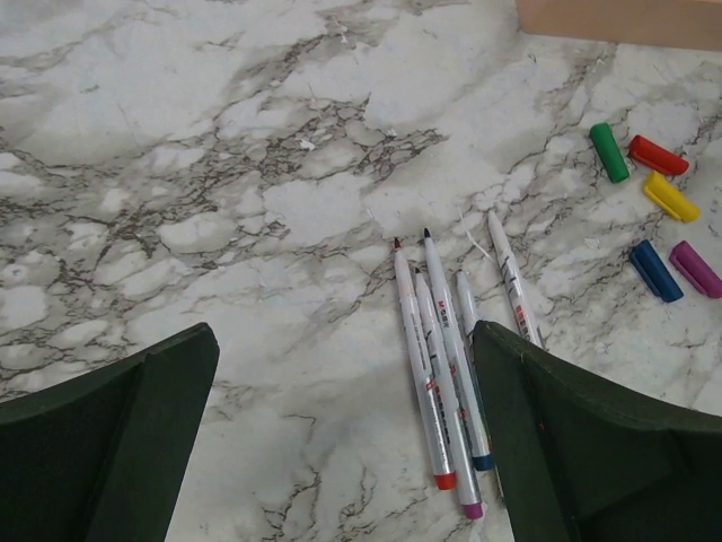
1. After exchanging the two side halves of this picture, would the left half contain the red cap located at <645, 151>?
yes
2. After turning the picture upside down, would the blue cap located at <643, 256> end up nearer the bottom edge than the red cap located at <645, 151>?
no
